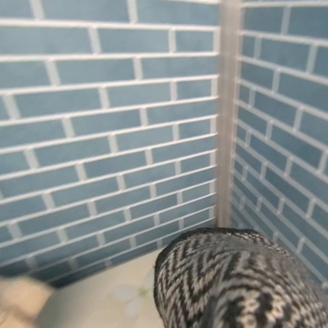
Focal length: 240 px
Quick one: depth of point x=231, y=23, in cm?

Roughly 43.5 cm.

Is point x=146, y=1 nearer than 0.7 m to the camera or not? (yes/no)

Yes.

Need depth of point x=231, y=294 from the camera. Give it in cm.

Roughly 6.6 cm.

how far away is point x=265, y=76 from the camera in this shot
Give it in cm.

Roughly 39.1 cm.

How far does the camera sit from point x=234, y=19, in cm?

Roughly 43.0 cm.

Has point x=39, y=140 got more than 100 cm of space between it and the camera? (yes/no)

No.

